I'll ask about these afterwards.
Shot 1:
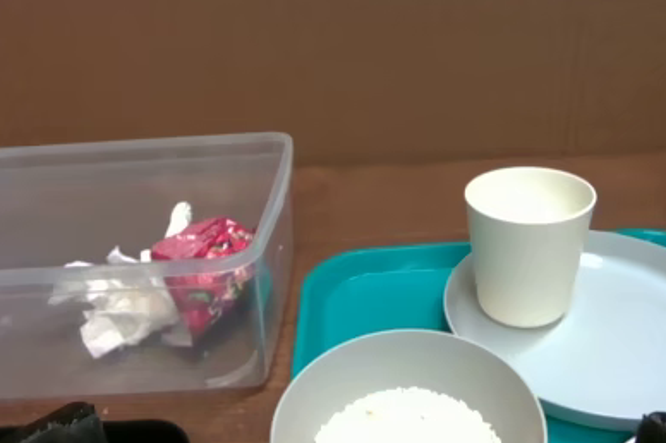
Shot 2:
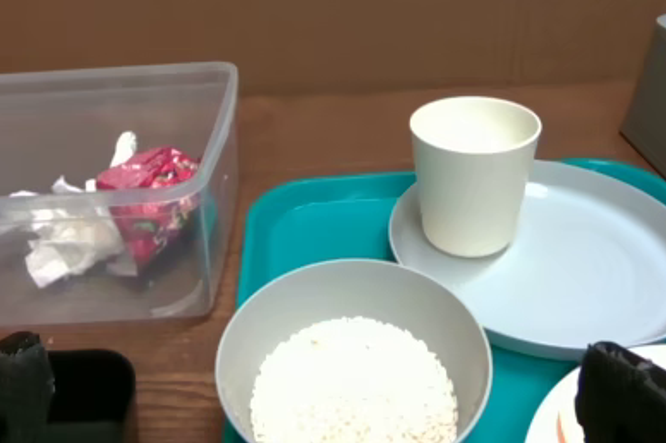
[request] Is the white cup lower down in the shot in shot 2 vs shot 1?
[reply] No.
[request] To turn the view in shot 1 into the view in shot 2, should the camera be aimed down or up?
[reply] Down.
